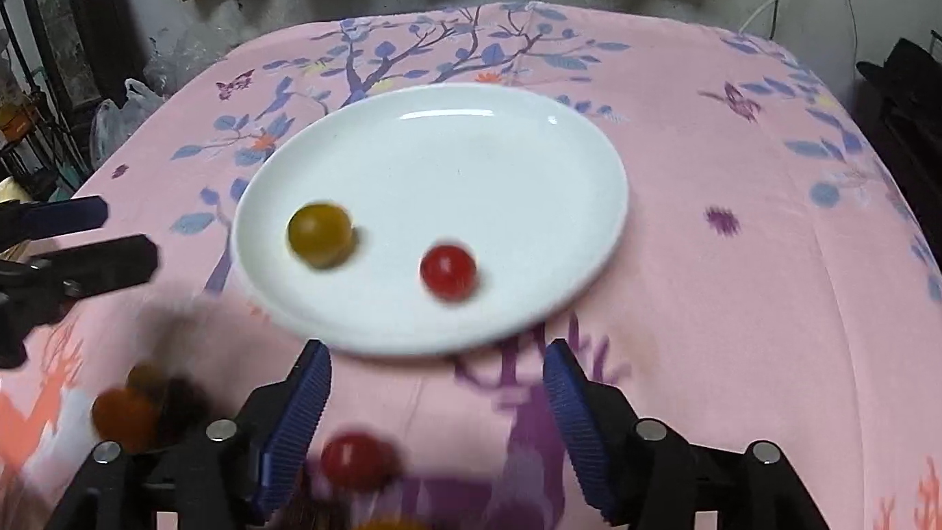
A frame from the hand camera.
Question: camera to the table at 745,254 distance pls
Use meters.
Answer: It's 0.213 meters away.

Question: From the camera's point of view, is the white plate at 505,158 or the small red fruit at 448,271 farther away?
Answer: That's the white plate.

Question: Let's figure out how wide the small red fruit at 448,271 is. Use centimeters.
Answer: I'd put it at 3.1 centimeters.

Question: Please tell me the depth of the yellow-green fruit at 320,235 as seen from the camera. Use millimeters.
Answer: It's 231 millimeters away.

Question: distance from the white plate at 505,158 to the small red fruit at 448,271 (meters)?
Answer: Just about 0.130 meters.

